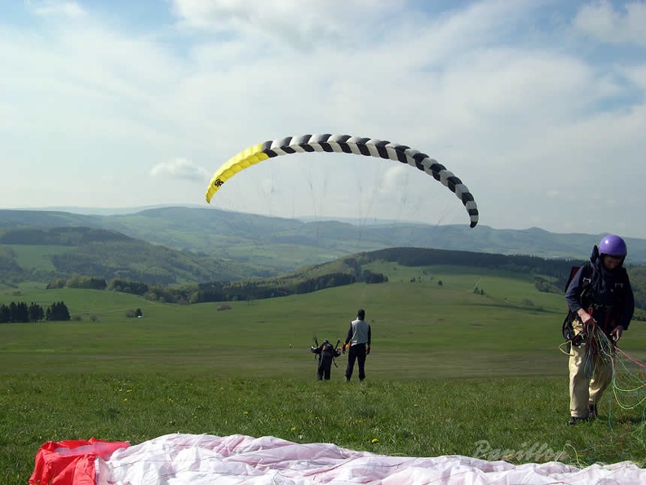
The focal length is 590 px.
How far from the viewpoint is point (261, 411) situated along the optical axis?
948 centimetres

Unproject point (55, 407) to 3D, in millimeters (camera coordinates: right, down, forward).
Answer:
(-4681, 2886, 10305)

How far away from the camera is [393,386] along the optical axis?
43.2 ft

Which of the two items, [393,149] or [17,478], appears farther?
[393,149]

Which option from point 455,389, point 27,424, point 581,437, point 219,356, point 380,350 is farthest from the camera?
point 380,350

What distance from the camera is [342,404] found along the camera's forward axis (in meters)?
9.85

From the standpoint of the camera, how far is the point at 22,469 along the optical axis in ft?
19.9

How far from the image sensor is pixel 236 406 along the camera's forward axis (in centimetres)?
1018

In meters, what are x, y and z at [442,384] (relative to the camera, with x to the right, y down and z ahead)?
(2.92, 3.46, 14.42)

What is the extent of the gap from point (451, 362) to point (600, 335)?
26.2m

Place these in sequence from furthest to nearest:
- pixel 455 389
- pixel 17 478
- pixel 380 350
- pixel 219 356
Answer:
pixel 380 350
pixel 219 356
pixel 455 389
pixel 17 478

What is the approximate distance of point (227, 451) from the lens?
5621 millimetres

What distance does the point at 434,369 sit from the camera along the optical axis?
27.4 metres

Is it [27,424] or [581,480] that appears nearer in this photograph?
[581,480]

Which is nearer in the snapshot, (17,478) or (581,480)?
(581,480)

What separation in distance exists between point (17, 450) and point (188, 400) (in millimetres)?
4386

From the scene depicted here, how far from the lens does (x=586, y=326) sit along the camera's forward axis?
26.7ft

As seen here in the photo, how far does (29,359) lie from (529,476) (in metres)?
44.2

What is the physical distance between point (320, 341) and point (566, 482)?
75800mm

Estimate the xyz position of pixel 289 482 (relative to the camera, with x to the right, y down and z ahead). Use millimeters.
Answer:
(-266, 1925, 4742)

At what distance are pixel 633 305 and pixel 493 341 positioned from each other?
7073 centimetres

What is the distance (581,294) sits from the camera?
27.2 feet

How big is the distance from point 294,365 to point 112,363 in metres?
11.0
